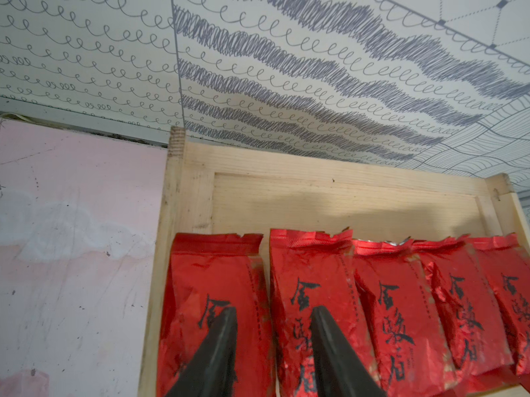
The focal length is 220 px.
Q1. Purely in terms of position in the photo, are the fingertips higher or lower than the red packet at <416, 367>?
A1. higher

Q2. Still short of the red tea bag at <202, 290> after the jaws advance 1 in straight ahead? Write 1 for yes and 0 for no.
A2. 0

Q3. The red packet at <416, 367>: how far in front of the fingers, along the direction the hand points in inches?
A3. 0.3

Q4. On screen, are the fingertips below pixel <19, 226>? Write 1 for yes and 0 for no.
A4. 1

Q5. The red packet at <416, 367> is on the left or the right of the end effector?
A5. right

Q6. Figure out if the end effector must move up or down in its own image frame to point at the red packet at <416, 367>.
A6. down

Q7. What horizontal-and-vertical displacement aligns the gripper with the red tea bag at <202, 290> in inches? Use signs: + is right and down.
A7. -1.3, -0.2

